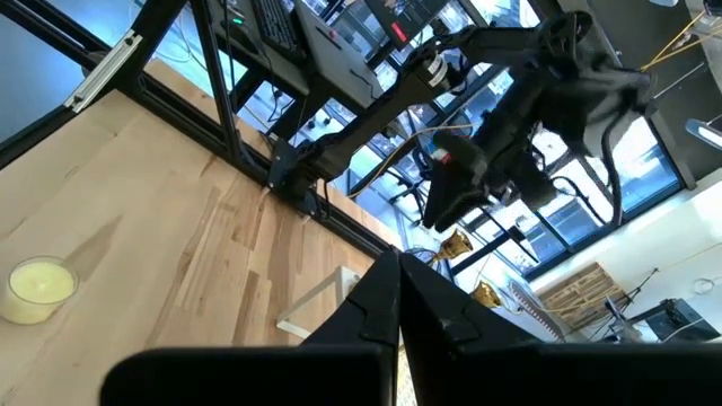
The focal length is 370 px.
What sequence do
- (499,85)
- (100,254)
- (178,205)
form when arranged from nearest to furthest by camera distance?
(100,254) → (178,205) → (499,85)

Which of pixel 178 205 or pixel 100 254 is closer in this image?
pixel 100 254

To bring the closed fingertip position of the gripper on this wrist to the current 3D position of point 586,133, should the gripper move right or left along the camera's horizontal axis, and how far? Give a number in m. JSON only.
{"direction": "right", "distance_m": 0.181}

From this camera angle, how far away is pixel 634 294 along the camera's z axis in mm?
5073

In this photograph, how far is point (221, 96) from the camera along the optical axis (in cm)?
64.7

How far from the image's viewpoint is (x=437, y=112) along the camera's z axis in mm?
4094

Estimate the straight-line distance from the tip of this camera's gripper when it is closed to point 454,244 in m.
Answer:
0.326

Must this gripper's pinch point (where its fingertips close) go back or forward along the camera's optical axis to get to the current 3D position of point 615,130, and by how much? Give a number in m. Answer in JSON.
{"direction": "forward", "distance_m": 0.224}

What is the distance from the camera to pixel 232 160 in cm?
72.1

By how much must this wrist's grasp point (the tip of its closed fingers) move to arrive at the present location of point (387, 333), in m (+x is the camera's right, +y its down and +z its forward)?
(-0.007, 0.003, -0.048)

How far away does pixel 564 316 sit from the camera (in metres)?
5.391

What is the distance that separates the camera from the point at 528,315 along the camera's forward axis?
456.3cm

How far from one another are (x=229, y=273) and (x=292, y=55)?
0.846 meters

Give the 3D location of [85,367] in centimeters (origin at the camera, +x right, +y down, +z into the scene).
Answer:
(-27.5, 15.9, 35.2)

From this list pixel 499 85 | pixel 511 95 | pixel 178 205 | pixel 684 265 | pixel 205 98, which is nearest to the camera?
pixel 511 95

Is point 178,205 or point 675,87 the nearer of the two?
point 178,205

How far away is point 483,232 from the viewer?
15.989 feet

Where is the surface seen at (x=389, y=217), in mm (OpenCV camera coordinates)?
(207, 127, 3467)

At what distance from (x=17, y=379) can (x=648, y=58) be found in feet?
16.280

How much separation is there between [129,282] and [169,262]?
0.062 m

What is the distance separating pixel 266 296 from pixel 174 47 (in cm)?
196.9

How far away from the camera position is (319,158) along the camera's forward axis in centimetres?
72.2

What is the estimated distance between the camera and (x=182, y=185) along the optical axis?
59.6cm

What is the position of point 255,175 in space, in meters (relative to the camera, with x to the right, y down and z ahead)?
(-0.229, -0.058, 0.745)

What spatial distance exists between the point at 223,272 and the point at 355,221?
1.420 feet

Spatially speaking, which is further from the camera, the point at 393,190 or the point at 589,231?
the point at 589,231

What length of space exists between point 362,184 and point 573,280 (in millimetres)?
3950
